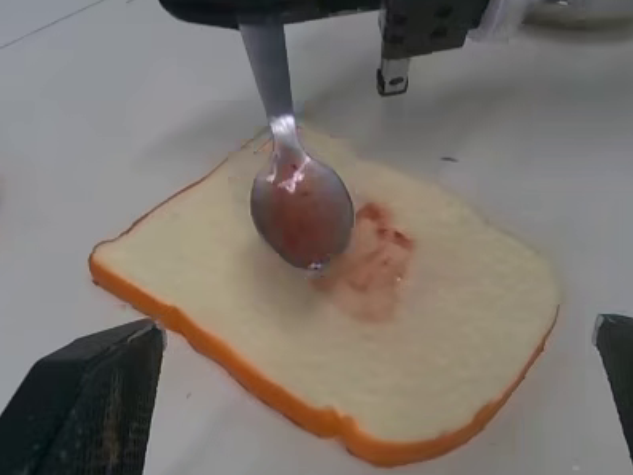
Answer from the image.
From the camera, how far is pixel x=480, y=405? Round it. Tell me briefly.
It's roughly 0.19 m from the lens.
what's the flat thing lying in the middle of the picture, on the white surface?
bread
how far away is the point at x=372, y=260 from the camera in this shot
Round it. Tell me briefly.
Somewhere near 0.23 m.
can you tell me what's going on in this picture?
a metal spoon is held over a slice of bread with a reddish smear on it, on a white surface, with dark gripper parts at the edges.
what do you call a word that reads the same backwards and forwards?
a palindrome
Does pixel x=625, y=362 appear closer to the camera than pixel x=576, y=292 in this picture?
Yes.
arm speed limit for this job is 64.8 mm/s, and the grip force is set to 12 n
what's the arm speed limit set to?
the arm speed limit is 64.8 mm/s.
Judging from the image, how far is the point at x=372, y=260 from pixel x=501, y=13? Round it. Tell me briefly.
~0.10 m
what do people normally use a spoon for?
it's used for scooping, stirring or eating food.
